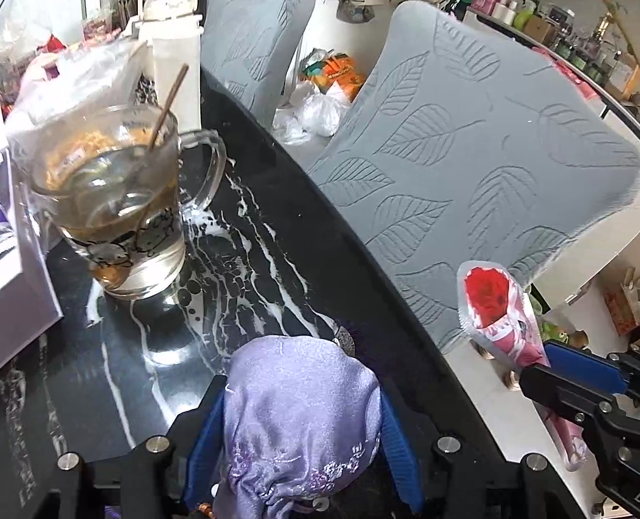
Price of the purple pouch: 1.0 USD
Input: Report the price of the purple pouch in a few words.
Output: 1.0 USD
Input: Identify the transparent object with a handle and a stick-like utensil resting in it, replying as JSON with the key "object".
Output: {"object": "glass mug"}
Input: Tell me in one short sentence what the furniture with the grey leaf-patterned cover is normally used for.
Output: It is normally used for sitting on.
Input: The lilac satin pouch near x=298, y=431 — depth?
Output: Close to 8.8 centimetres.
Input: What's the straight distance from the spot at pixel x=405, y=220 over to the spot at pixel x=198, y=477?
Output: Around 43.0 centimetres.
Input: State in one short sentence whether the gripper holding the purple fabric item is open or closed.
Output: The gripper is closed around the purple fabric item.
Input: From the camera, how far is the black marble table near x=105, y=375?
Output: Somewhere near 15.5 centimetres.
